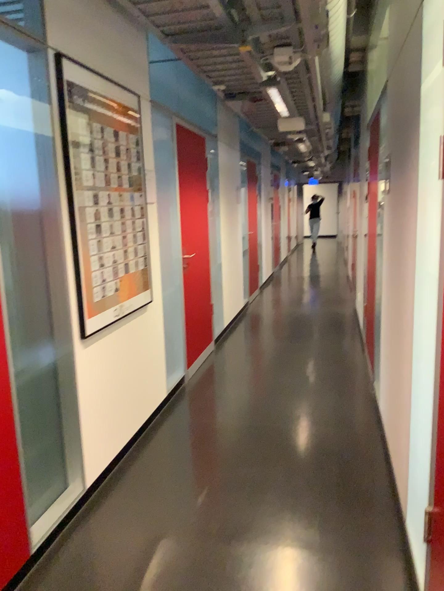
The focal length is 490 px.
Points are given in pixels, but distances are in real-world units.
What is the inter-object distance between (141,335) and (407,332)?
65.3 inches

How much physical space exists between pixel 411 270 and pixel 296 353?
2799mm

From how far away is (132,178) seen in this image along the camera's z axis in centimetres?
287

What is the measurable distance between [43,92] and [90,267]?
813mm

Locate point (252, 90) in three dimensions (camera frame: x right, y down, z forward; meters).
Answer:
(0.24, -1.57, 3.85)

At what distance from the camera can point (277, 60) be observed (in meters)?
3.03

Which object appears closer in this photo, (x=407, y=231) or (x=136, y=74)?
(x=407, y=231)

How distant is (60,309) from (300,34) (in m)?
1.95

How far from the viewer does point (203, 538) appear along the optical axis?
2.16m

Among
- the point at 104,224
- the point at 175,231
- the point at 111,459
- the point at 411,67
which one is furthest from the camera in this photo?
the point at 175,231

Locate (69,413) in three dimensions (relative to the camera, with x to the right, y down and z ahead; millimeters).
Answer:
(-721, 592, 2328)

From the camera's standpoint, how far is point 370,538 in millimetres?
2129

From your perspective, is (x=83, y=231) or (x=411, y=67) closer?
(x=411, y=67)

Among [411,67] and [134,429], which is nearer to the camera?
[411,67]

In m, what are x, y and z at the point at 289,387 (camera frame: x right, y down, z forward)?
(0.54, 0.79, 3.89)

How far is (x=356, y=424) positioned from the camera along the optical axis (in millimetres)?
3197

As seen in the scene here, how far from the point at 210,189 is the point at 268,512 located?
327 cm

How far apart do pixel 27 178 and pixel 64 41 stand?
677mm

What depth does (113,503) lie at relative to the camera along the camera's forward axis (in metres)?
2.44

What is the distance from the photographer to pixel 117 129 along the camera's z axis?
2691 millimetres

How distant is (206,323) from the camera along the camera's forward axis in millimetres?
4867

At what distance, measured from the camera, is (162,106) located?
3.54 m

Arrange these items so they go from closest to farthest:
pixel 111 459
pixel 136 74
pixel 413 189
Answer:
pixel 413 189 < pixel 111 459 < pixel 136 74
